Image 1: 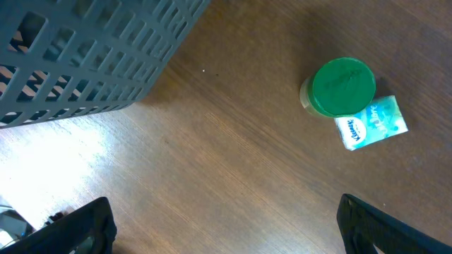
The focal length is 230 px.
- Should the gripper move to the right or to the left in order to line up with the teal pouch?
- Right
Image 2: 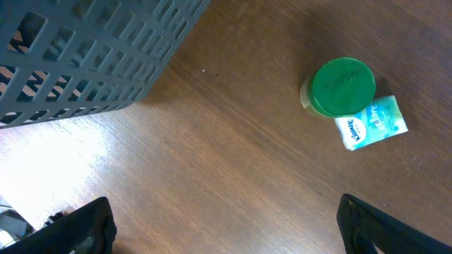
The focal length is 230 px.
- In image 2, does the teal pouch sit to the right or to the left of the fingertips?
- Right
